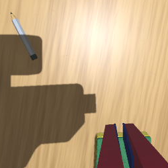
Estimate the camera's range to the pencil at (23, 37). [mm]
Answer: 349 mm
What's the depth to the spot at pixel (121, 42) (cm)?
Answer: 36.6 cm
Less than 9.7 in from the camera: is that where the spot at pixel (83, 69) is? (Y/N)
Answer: N
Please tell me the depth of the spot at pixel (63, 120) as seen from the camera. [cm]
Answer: 39.5 cm
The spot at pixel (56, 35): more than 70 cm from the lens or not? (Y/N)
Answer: N
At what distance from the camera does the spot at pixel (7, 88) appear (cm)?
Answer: 37.7 cm
